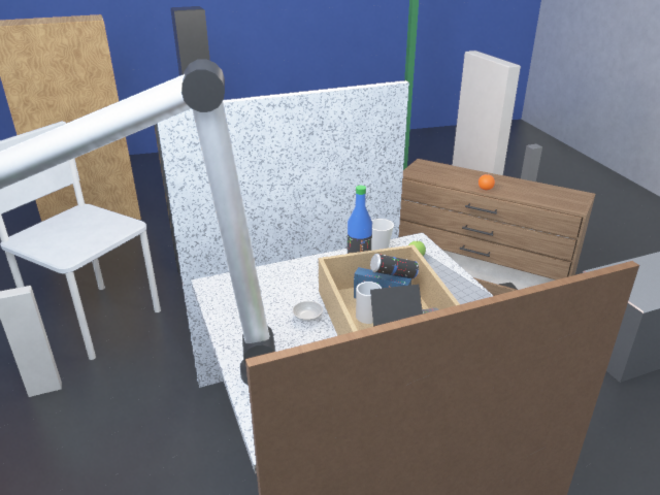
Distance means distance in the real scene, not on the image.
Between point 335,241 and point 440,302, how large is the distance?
0.694m

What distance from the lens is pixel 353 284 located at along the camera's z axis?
5.755 feet

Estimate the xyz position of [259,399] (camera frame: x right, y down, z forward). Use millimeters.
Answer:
(-122, 262, 991)

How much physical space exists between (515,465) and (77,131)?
1.235 m

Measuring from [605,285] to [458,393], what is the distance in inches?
15.14

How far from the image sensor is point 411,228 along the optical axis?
2.791 meters

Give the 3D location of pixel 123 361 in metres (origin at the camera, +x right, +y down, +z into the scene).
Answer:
(-0.865, 0.477, 2.407)

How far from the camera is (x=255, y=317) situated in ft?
4.295

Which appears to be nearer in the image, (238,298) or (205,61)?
(205,61)

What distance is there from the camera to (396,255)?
1.742 m

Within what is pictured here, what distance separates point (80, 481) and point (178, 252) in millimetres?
818

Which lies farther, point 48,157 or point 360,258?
point 360,258

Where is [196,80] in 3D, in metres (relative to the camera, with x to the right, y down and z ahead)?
(-0.236, -0.295, 1.018)

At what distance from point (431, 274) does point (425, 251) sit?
0.942 feet

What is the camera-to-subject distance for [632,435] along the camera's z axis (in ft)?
6.763

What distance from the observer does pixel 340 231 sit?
2173 mm

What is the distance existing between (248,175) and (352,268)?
498 millimetres

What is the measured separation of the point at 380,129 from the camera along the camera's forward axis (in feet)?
6.656

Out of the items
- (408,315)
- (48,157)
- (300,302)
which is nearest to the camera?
(48,157)

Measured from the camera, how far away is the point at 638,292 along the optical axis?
2226 mm

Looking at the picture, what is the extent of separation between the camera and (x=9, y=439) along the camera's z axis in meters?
2.050

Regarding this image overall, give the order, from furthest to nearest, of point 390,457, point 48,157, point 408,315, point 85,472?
point 85,472 > point 408,315 > point 390,457 > point 48,157
